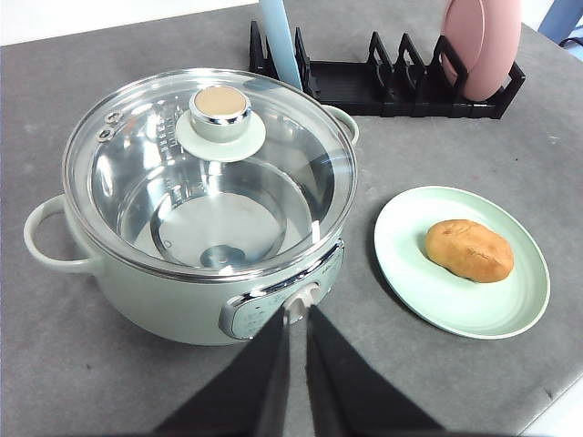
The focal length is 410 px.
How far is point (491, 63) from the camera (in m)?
0.576
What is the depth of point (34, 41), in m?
0.655
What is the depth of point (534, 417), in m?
0.392
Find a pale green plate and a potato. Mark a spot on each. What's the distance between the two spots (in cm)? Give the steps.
Pale green plate: pixel (496, 309), depth: about 45.9 cm
Potato: pixel (462, 246), depth: about 44.8 cm
Offset across the image: about 8.2 cm
Depth offset = 45.9 - 44.8 = 1.1 cm
Distance = sqrt(offset across the image^2 + depth offset^2) = sqrt(8.2^2 + 1.1^2) = 8.3 cm
